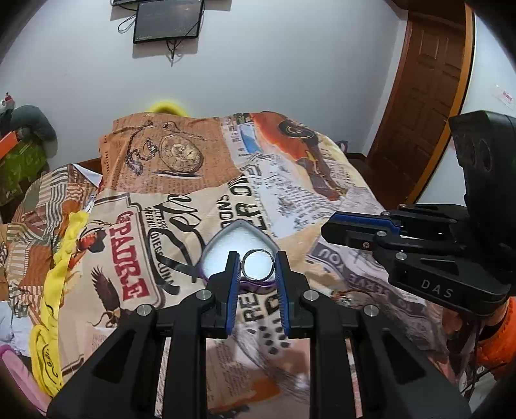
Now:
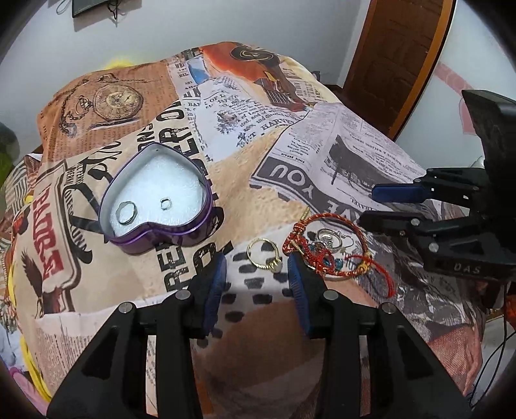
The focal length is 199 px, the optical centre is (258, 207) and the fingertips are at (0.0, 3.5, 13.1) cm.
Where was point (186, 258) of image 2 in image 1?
[260, 301]
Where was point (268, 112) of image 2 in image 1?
[316, 205]
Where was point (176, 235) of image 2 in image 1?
[255, 286]
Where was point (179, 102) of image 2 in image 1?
[246, 178]
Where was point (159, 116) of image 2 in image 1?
[232, 189]
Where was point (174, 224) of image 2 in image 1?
[254, 278]
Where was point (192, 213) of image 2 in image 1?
[266, 272]
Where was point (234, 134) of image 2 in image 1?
[292, 218]
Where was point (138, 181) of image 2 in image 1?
[227, 245]
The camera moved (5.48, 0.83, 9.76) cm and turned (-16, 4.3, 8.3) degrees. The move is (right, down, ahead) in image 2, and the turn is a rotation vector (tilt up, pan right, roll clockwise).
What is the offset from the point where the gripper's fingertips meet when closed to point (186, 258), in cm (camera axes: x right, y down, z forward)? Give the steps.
Match in image 1: (260, 301)
Lens distortion: too large to triangulate
Depth ≈ 15.2 cm
Right of the camera ≈ -5.9 cm
Down from the camera ≈ 4.2 cm
From the fingertips = (right, down, depth) - fingertips = (-5.9, 4.2, 15.2) - (0.0, 3.5, 13.1) = (-5.9, 0.7, 2.1) cm
Would the fingertips close on that exact spot? no
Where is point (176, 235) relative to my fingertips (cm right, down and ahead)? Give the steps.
Match in image 1: (255, 286)
Lens distortion: too large to triangulate
Depth ≈ 13.7 cm
Right of the camera ≈ -6.0 cm
Down from the camera ≈ 2.1 cm
From the fingertips = (right, down, depth) - fingertips = (-6.0, 2.1, 13.7) - (0.0, 3.5, 13.1) = (-6.0, -1.4, 0.6) cm
Would the fingertips close on that exact spot? no
